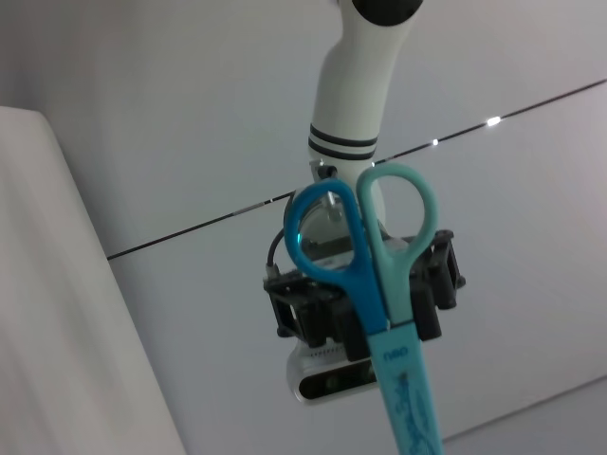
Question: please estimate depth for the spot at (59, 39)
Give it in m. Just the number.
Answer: 0.678

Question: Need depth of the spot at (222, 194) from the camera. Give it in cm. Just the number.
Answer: 75.8

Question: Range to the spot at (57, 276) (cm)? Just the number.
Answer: 53.9

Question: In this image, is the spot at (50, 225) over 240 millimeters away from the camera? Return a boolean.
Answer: true

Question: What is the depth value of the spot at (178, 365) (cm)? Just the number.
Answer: 78.9

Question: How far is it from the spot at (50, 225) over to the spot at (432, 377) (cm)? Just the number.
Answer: 54.7

